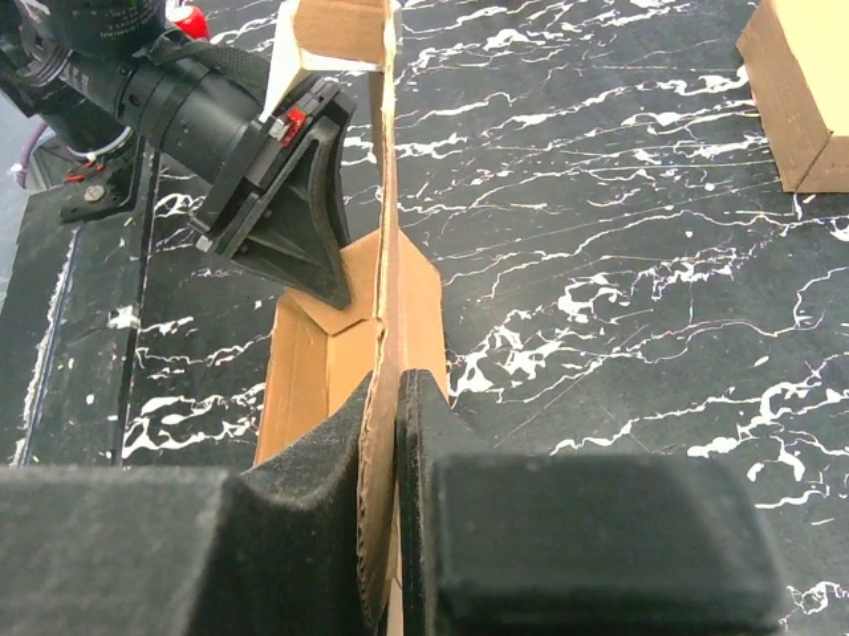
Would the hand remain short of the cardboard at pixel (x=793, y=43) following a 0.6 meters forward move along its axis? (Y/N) N
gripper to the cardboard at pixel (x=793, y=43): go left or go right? right
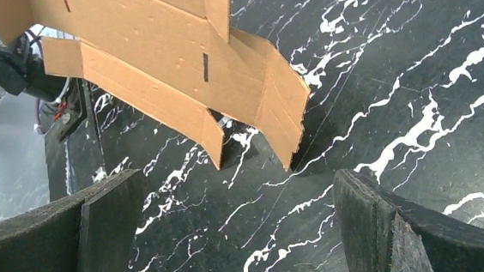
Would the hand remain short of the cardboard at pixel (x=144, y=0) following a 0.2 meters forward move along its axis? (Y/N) N
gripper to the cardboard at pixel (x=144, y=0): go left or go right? left
